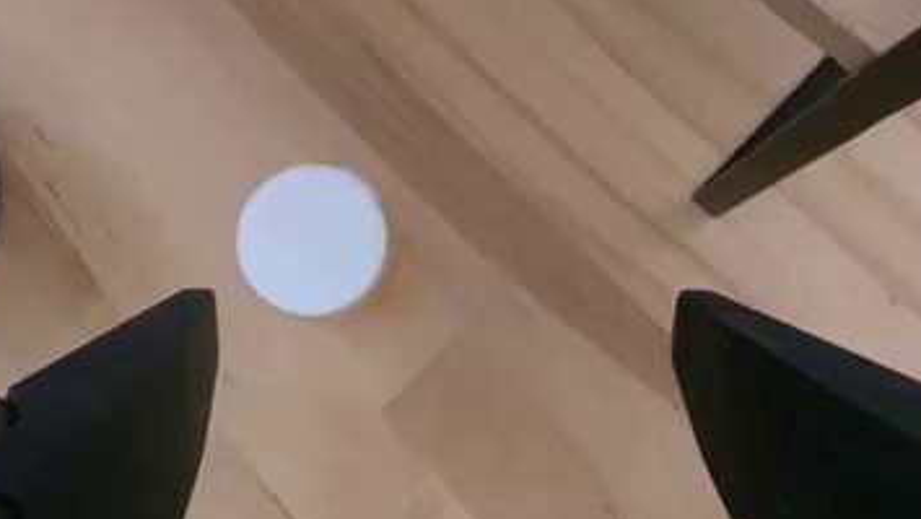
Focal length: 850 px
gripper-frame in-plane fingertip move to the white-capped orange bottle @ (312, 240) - 1.1 inches left and 1.9 inches down
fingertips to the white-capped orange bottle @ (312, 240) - 5.6 inches
